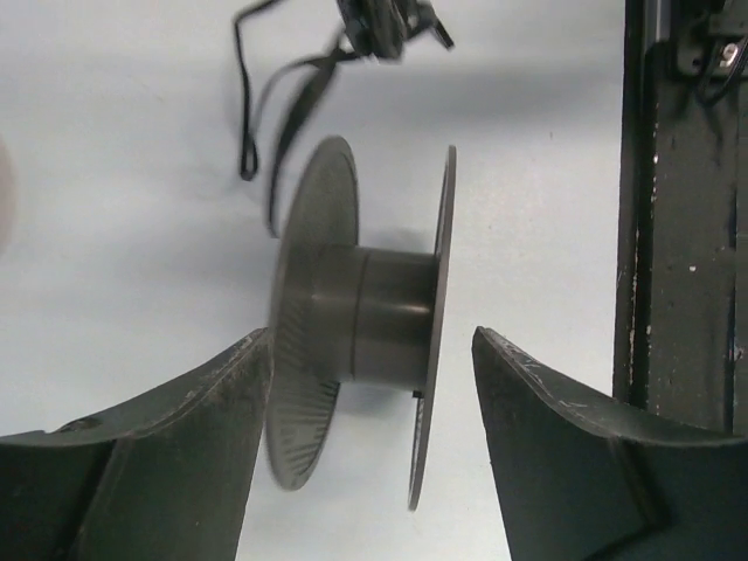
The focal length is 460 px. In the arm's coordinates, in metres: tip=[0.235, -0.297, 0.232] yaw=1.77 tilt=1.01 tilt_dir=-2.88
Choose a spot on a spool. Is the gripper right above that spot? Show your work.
Spool: pixel (357, 312)
Where the gripper would land: (391, 339)
Gap right in the picture ≈ -0.018 m
Gap up in the picture ≈ 0.014 m
Picture right, in the arm's axes = (cos(yaw), sin(yaw)) = (cos(1.77), sin(1.77)) = (-0.198, 0.980)
Picture up, in the arm's axes = (-sin(yaw), cos(yaw)) = (-0.980, -0.198)
Move = gap right · picture right + gap up · picture up = -0.018 · (-0.198, 0.980) + 0.014 · (-0.980, -0.198) = (-0.010, -0.020) m
Goal = tip + move = (0.235, -0.297) + (-0.010, -0.020) = (0.225, -0.317) m
Distance to move = √((-0.010)² + (-0.020)²) = 0.022 m
Lined up (within 0.02 m)? 0.022 ≥ 0.02, so no
